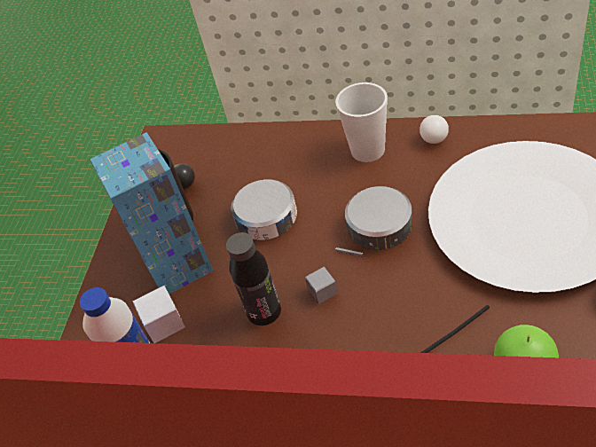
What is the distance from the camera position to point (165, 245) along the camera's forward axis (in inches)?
34.44

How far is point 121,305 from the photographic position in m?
0.813

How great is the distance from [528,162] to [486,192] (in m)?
0.072

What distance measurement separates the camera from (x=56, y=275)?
2043 mm

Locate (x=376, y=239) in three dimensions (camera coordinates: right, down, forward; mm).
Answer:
(98, 20, 904)

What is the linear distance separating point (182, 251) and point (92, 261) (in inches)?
6.67

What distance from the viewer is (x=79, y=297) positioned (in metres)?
0.955

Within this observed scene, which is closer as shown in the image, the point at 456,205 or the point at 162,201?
the point at 162,201

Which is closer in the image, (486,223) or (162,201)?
(162,201)

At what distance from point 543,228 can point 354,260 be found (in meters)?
0.237

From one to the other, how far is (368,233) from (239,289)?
0.594 feet

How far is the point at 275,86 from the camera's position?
1.523 meters

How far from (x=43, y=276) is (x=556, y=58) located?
1456mm

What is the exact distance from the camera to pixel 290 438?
0.324 m

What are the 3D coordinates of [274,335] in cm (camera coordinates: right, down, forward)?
(-2.8, 13.4, 86.7)

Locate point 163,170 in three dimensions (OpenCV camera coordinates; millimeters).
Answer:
(-148, -58, 804)

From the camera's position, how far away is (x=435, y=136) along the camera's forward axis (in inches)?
39.52

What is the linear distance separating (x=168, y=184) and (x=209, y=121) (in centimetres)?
157.9

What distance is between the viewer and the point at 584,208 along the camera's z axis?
907 mm

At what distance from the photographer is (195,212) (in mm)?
1021
